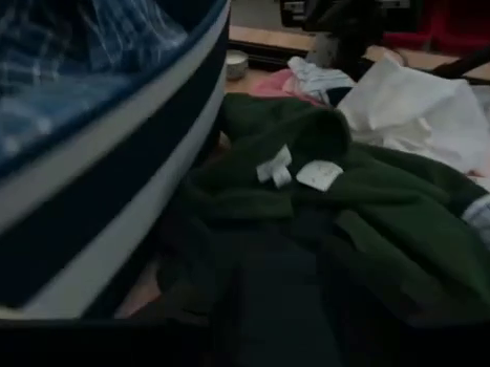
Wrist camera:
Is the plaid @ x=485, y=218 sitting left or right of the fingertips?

Right.

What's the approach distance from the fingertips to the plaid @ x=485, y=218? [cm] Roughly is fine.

18 centimetres.

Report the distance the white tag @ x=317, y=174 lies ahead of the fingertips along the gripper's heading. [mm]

246 millimetres.

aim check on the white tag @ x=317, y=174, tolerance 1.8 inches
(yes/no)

No.

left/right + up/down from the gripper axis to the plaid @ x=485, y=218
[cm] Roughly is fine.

Right: 20 centimetres and down: 7 centimetres.

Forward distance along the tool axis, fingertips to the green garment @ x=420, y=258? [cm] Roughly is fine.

15 centimetres.

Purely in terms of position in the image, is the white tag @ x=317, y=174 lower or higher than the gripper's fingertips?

Higher.

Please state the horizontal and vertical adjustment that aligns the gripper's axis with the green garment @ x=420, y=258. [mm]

Right: 133 millimetres and down: 95 millimetres.

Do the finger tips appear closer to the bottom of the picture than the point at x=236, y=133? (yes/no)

Yes.

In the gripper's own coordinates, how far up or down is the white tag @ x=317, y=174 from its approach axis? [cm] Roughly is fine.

Down: 5 centimetres.

